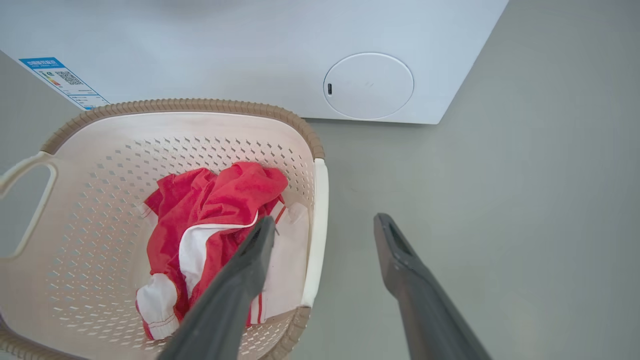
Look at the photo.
Question: between the spot at [96, 152] and the spot at [466, 296] which is further from camera
Answer: The spot at [466, 296].

Question: Need the farther of the spot at [510, 313] and the spot at [47, 189] from the camera.
Answer: The spot at [510, 313].

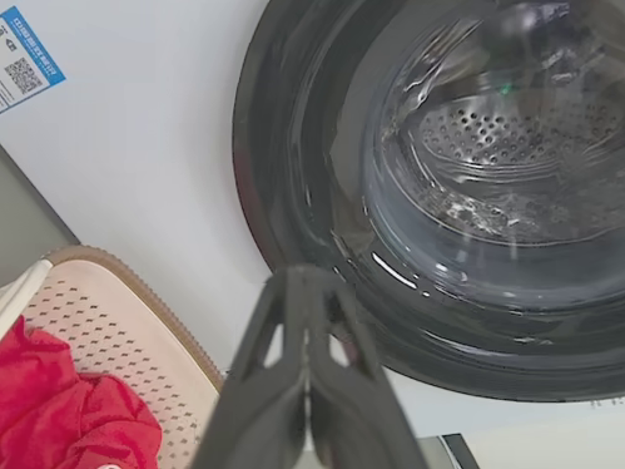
Question: between the spot at [571, 388] and the spot at [525, 26] which is further from camera
Answer: The spot at [571, 388].

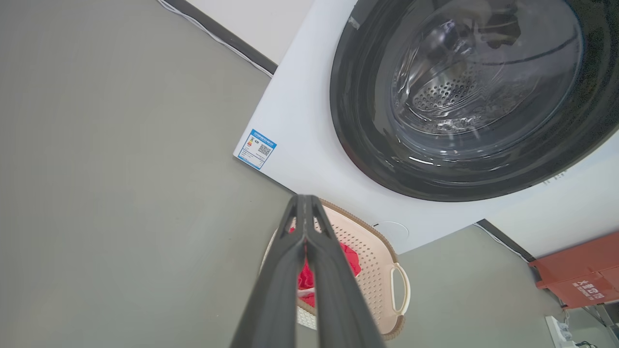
Question: between the spot at [217, 40] and the spot at [128, 206] which is further from camera
Answer: The spot at [217, 40].

